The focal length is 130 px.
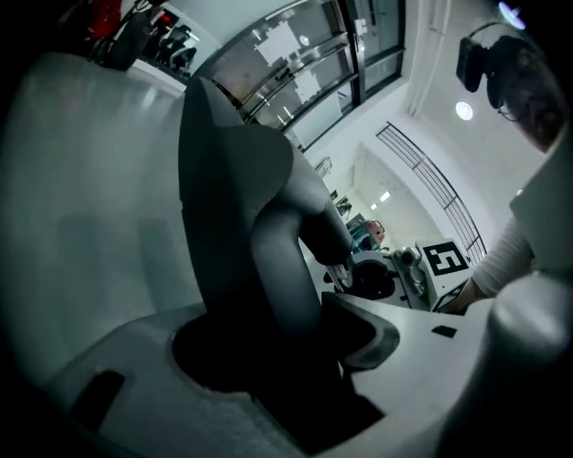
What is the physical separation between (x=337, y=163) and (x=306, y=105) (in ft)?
7.850

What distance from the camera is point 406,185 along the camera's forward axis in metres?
3.096

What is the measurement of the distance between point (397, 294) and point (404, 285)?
0.018 metres

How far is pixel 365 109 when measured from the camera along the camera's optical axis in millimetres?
2504

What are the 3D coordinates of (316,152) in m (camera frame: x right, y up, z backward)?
(0.743, 1.831, -3.083)

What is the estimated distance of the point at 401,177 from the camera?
312.5 cm

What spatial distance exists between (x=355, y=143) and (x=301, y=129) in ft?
7.097

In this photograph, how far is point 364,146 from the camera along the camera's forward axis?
3638 mm

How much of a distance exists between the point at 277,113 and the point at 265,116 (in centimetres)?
24.5

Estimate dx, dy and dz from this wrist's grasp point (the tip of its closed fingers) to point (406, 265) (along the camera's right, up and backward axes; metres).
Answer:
(0.169, -0.005, -0.048)

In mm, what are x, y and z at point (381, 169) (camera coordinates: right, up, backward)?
(3188, 1896, -3793)

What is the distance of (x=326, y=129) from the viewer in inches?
115.21

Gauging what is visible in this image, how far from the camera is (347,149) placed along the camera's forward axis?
12.082ft

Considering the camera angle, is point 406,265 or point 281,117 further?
point 281,117

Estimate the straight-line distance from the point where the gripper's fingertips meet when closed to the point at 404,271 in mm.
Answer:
170

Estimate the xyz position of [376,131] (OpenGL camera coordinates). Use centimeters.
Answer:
(301.4, 319.4, -348.6)

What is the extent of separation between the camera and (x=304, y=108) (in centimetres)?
209.8

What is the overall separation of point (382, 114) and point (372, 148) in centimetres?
114.7

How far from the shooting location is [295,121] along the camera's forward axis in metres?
2.233

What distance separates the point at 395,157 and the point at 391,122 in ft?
4.895

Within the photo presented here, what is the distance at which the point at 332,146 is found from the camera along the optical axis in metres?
3.152

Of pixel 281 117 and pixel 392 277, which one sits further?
pixel 281 117
